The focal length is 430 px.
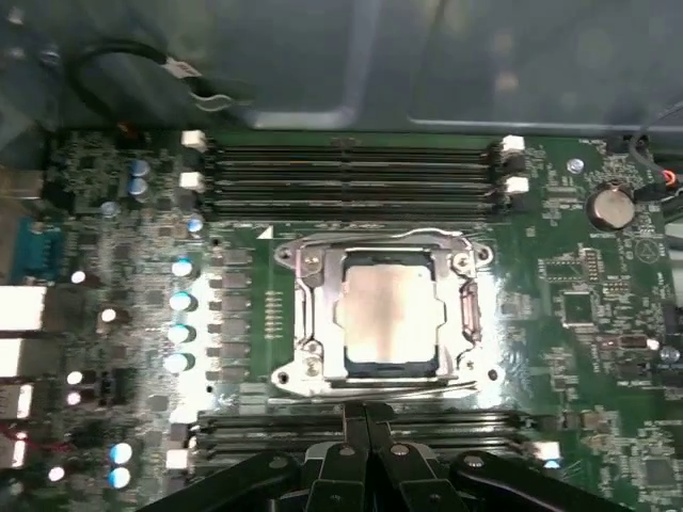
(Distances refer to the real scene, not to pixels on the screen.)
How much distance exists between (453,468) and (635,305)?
15.2 centimetres

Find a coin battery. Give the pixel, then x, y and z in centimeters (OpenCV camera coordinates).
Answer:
(610, 206), at (13.3, -2.7, 20.5)

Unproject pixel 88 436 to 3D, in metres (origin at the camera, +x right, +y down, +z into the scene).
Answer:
(-0.100, 0.070, 0.167)

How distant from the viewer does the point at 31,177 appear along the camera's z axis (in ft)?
0.56

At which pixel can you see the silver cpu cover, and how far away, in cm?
[311,320], 18.8 cm

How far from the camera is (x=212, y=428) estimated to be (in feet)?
0.58

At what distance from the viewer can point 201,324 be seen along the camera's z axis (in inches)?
7.45

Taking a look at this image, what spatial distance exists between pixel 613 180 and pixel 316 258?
151 mm

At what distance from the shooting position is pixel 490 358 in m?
0.19

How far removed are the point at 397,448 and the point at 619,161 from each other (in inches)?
7.62

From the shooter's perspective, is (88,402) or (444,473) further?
(88,402)

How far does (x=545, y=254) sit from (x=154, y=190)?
7.50 inches

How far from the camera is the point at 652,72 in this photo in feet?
0.56

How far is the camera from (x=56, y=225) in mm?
193

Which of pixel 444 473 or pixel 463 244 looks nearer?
pixel 444 473

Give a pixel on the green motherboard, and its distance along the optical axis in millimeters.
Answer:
(576, 352), 196 millimeters

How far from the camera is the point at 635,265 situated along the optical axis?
0.677 ft

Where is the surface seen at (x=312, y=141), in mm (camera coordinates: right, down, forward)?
(-13, -59, 208)

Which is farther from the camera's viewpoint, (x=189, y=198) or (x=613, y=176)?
(x=613, y=176)

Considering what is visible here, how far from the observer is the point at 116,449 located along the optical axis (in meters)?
0.17
